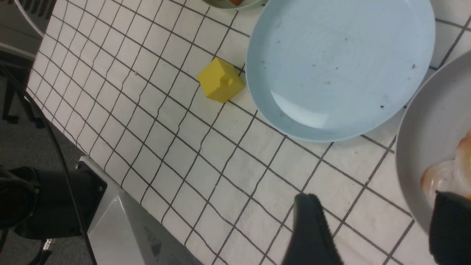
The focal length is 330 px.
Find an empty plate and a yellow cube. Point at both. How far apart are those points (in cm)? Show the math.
Empty plate: pixel (342, 62), depth ≈ 33.8 cm
Yellow cube: pixel (220, 80), depth ≈ 37.9 cm
Difference across the image ≈ 12.6 cm
Depth difference = 37.9 - 33.8 = 4.1 cm
Total distance = √(difference across the image² + depth difference²) = √(12.6² + 4.1²) = 13.3 cm
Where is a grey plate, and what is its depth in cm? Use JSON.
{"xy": [423, 129], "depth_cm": 28.7}
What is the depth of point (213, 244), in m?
0.391
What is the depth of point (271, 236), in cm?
35.3
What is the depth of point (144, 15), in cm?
52.3
